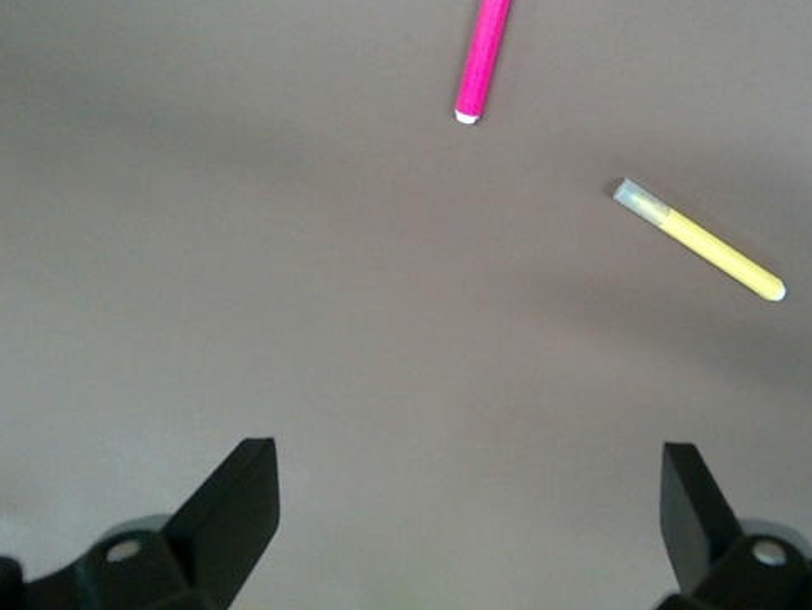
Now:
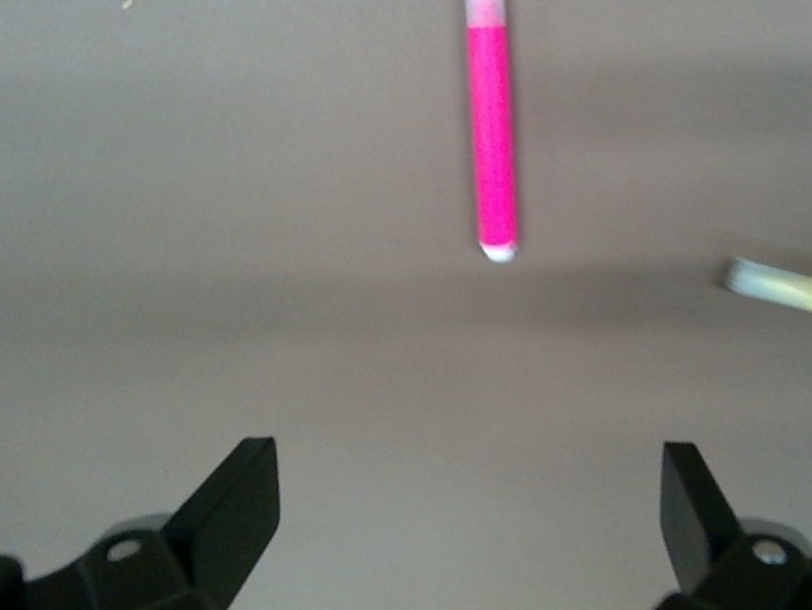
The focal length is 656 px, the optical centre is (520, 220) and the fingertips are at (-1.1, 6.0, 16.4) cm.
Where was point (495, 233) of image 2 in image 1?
[466, 105]
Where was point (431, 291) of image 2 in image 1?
[410, 132]
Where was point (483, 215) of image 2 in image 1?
[463, 90]
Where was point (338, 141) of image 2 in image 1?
[381, 8]
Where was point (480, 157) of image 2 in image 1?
[473, 50]
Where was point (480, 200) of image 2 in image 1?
[464, 79]
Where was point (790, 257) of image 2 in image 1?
[658, 188]
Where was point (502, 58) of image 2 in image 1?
out of view
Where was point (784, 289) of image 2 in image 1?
[647, 207]
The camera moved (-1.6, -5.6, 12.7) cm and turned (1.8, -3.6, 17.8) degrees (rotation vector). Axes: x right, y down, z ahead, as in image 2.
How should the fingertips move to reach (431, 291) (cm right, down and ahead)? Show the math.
In image 1: (410, 132)
Lens distortion: small
With the camera's turn undone = (410, 132) rotated by (-1.8, 3.6, -17.8) degrees = (433, 184)
Shift in y = 184 - 291 = -107 px
Pixels from centre = 184 - 220 = -36 px
Depth = (focal length · move down - pixels from centre · move ahead) / shift = (656 · (-5.6) - (-36) · 12.7) / (-107) = (-3673.6 - (-457.2)) / (-107) = -3216.4 / (-107) = 30.1 cm
Right of the camera = (x - centre x) · depth / focal length = (431 - 520) · 30.1 / 656 = -4.1 cm
Down from the camera = (y - centre y) · depth / focal length = (291 - 220) · 30.1 / 656 = 3.3 cm
Offset = (right, down, depth) - fingertips = (-4.1, 3.3, 30.1) - (-1.1, 6.0, 16.4) = (-3.0, -2.7, 13.7) cm
Would closing now pinch that exact spot? no
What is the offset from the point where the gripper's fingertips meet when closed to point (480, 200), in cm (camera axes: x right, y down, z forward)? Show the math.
In image 1: (464, 79)
Lens distortion: small
With the camera's turn undone = (464, 79) rotated by (-1.8, 3.6, -17.8) degrees = (468, 118)
Shift in y = 118 - 200 = -82 px
Pixels from centre = 118 - 220 = -102 px
Depth = (focal length · move down - pixels from centre · move ahead) / shift = (656 · (-5.6) - (-102) · 12.7) / (-82) = (-3673.6 - (-1295.4)) / (-82) = -2378.2 / (-82) = 29.0 cm
Right of the camera = (x - centre x) · depth / focal length = (480 - 520) · 29.0 / 656 = -1.8 cm
Down from the camera = (y - centre y) · depth / focal length = (200 - 220) · 29.0 / 656 = -0.9 cm
Offset = (right, down, depth) - fingertips = (-1.8, -0.9, 29.0) - (-1.1, 6.0, 16.4) = (-0.7, -6.9, 12.6) cm
Would closing now pinch that exact spot? no
